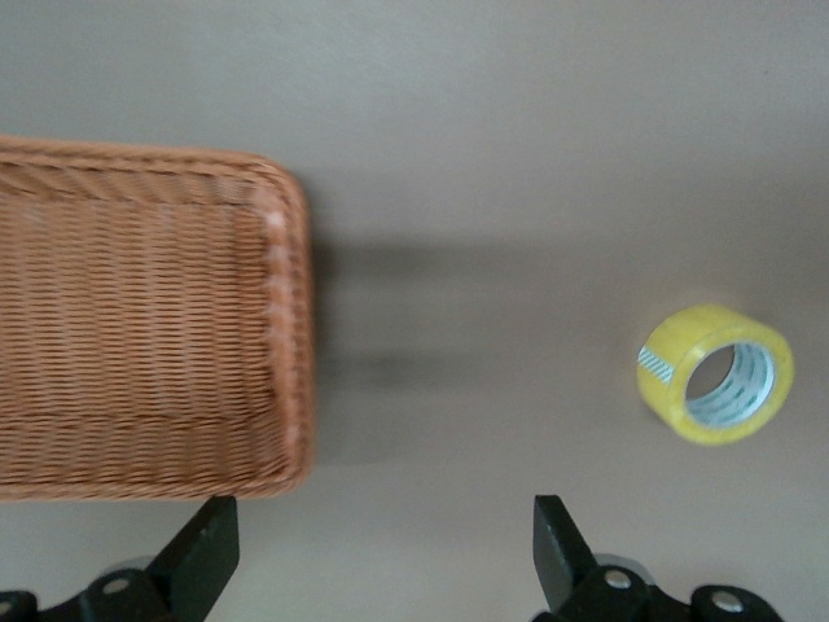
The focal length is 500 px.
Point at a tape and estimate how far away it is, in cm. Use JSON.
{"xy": [749, 395], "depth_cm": 42.0}
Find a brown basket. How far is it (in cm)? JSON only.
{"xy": [157, 271], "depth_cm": 36.1}
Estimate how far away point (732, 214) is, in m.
0.398
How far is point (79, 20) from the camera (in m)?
0.311
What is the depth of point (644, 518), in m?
0.484
